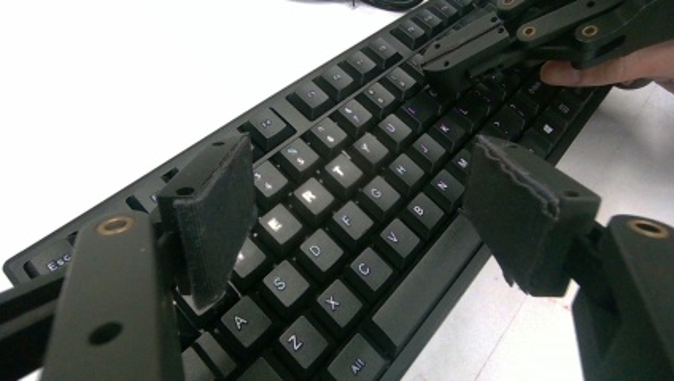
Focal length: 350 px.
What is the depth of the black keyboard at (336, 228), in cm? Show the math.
True size ≈ 12.9 cm
Edges: (259, 105), (416, 356)
Size in pixels = √((416 − 259)² + (356 − 105)²) = 296 px
Distance from the camera = focal length × true size / size in pixels = 350 × 12.9 / 296 = 15.3 cm
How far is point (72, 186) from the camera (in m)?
0.15
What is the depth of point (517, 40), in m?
0.16
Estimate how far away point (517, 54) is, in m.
0.16
